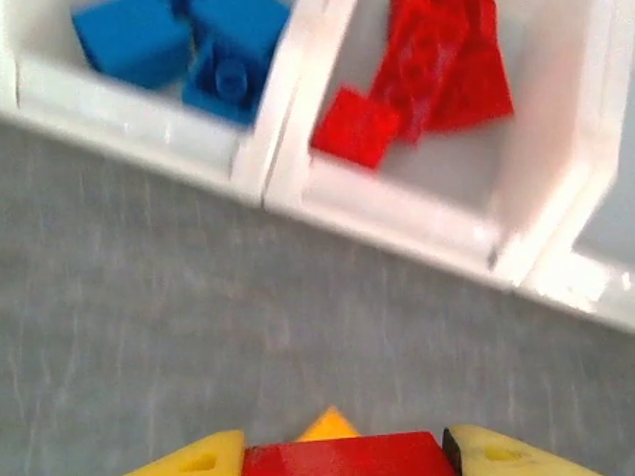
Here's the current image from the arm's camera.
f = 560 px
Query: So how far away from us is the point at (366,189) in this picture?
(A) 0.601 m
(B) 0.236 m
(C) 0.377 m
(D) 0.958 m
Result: (B) 0.236 m
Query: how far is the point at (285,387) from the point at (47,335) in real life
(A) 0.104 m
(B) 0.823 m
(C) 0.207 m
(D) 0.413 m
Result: (A) 0.104 m
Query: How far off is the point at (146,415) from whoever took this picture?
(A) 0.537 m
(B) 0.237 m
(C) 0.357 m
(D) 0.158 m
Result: (B) 0.237 m
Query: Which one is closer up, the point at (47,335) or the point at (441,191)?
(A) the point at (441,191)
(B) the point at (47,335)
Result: (B) the point at (47,335)
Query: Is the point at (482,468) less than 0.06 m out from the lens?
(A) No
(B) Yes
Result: (A) No
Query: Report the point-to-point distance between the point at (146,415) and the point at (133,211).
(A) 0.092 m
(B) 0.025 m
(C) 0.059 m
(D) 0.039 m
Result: (A) 0.092 m
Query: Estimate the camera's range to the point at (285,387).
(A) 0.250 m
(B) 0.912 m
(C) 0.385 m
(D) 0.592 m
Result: (A) 0.250 m
